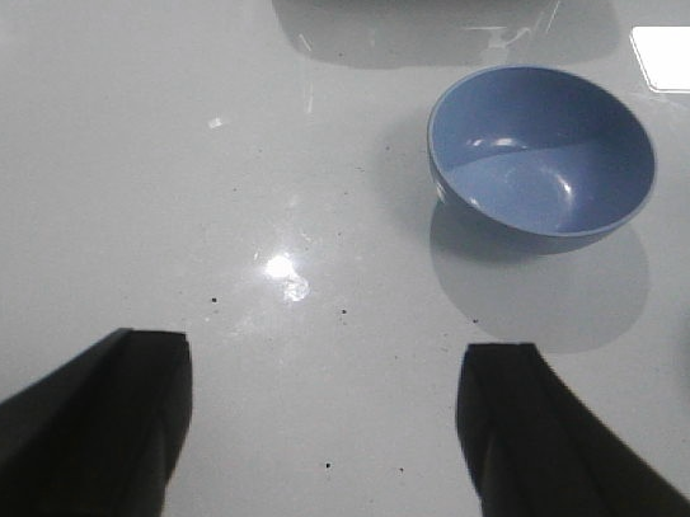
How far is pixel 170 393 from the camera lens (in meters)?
0.100

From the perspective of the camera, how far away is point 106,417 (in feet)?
0.297

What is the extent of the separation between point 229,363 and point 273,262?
7.0cm

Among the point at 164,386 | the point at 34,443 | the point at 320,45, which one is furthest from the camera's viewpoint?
the point at 320,45

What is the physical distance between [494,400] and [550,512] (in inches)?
0.87

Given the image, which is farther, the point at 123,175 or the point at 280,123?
the point at 280,123

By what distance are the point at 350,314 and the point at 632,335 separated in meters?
0.164

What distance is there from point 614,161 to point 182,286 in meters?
0.278

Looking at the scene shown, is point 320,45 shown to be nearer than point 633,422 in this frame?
No

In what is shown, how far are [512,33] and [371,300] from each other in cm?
27.5

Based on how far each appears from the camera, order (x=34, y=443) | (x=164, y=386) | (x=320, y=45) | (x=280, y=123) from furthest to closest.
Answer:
(x=320, y=45) → (x=280, y=123) → (x=164, y=386) → (x=34, y=443)

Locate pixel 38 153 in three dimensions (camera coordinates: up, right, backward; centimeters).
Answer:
(7.3, -21.1, -42.6)

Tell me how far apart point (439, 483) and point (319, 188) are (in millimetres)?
198

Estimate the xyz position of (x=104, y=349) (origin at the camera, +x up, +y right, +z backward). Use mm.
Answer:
(-15, -39, -103)

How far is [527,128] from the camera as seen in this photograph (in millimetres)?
428

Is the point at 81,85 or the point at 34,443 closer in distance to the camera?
the point at 34,443

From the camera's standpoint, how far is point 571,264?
1.290ft

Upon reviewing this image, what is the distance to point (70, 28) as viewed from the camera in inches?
19.48

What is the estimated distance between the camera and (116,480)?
80 mm

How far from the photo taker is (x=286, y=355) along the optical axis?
1.161 ft

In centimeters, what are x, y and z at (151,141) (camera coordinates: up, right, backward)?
(8.2, -13.6, -43.5)

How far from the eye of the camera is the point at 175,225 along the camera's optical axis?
39.8 centimetres

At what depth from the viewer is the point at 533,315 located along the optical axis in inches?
14.69
